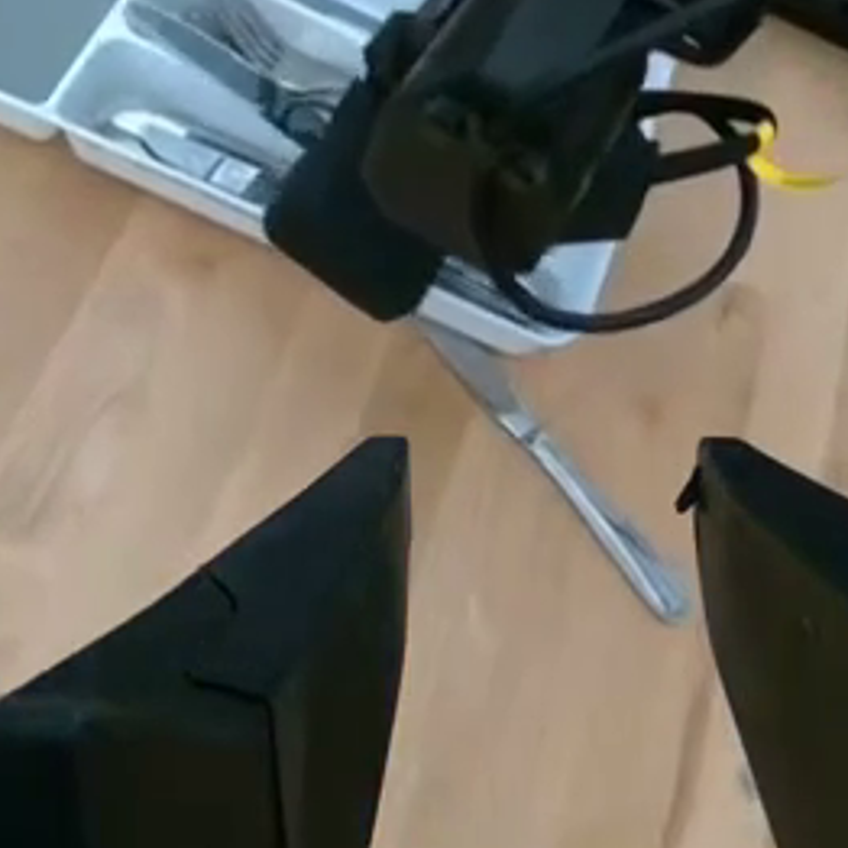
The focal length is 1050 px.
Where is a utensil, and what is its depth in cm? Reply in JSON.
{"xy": [474, 364], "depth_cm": 51.8}
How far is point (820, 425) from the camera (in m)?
0.561
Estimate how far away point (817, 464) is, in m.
0.550
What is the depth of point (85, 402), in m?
0.464
